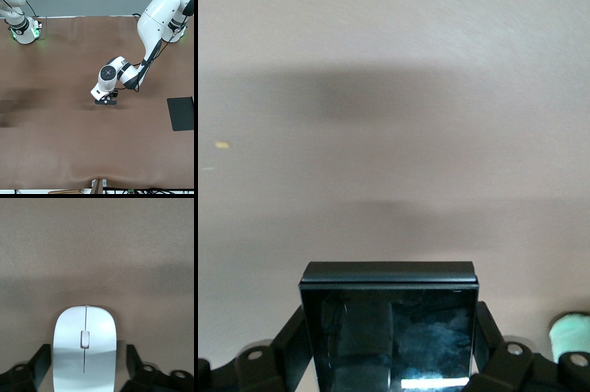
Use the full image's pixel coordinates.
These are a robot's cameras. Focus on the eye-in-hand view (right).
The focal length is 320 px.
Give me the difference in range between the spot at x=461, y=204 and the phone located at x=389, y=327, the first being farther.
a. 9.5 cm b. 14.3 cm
a. 9.5 cm
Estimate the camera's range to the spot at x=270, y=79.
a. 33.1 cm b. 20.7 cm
b. 20.7 cm
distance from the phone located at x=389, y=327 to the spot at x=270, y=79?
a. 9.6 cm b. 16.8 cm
b. 16.8 cm
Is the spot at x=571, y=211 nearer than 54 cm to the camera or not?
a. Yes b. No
a. Yes
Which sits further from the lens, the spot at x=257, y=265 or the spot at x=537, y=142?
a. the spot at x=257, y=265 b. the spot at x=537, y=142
a. the spot at x=257, y=265
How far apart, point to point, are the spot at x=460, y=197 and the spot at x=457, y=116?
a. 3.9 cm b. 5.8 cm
b. 5.8 cm
